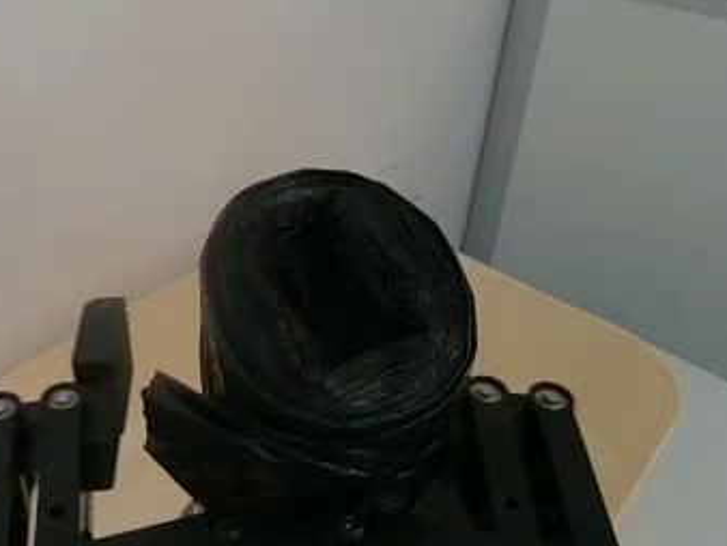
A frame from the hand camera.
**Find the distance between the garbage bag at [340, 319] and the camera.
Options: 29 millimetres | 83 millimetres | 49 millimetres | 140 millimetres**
140 millimetres

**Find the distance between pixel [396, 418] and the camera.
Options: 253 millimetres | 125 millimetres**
125 millimetres

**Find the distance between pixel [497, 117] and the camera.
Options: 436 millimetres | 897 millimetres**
897 millimetres

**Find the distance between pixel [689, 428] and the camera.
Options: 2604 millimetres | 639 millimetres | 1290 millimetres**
639 millimetres

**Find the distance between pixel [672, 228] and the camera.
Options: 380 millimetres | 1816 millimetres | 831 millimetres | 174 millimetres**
831 millimetres

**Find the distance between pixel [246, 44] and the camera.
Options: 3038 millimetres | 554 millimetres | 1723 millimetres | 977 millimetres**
554 millimetres

